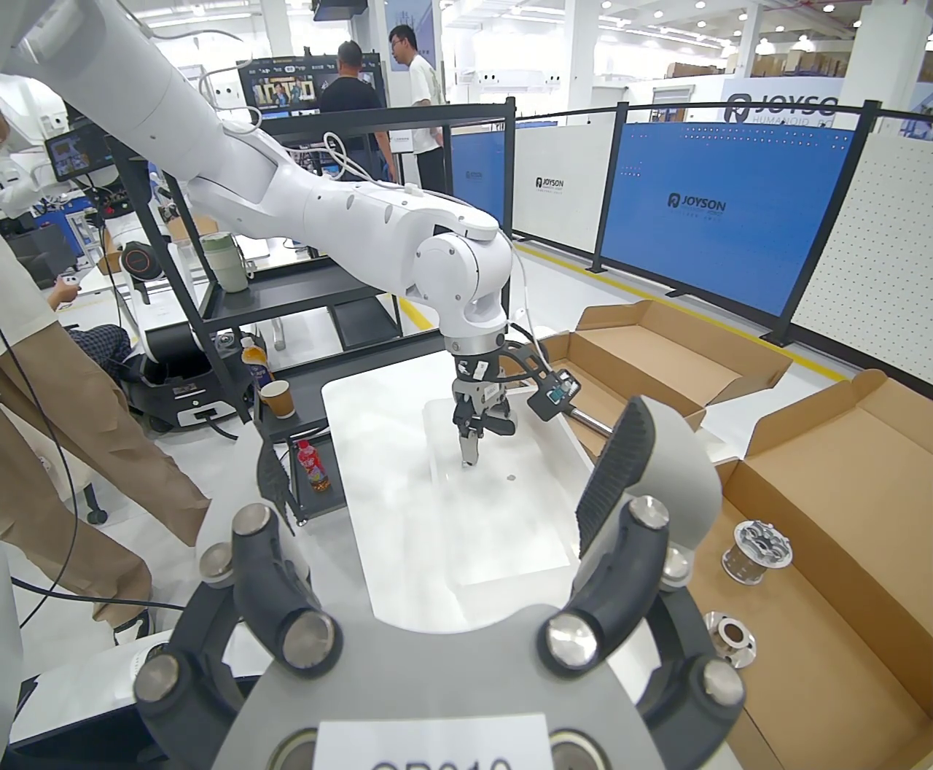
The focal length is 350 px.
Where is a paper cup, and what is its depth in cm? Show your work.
Position in the image: (280, 399)
Opposite edges: (271, 382), (282, 418)
Apparent size = sqrt((282 - 271)^2 + (418 - 382)^2) = 38 px
Physical size: about 11.9 cm
Depth = focal length * physical size / apparent size = 350 * 11.9 / 38 = 109.6 cm
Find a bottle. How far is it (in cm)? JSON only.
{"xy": [311, 464], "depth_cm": 118.0}
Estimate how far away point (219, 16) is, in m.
3.221
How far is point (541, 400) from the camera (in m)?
0.405
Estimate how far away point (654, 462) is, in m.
0.078
